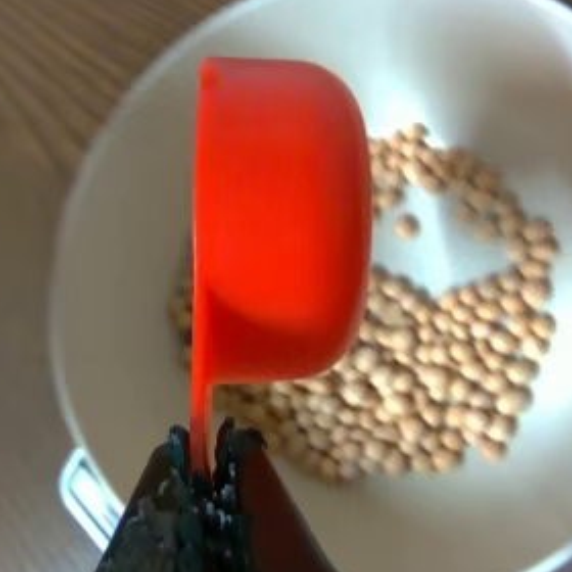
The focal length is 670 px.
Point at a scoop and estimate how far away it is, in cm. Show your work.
Location: (280, 188)
Edges: (194, 265), (366, 267)
Size in pixels = √((366 - 194)² + (267 - 265)²) = 172 px
Physical size ≈ 2.6 cm
Distance = focal length × physical size / size in pixels = 670 × 2.6 / 172 = 10.1 cm
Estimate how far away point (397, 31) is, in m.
0.19
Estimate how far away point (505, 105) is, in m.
0.19
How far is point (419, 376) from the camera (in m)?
0.20
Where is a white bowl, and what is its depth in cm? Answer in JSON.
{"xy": [462, 54], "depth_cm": 18.3}
